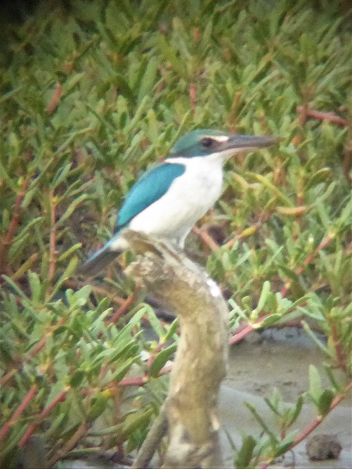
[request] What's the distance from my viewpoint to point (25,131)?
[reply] 120.7 centimetres
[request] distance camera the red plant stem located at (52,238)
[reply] 110.1 centimetres
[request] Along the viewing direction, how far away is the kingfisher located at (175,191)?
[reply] 102.4 centimetres
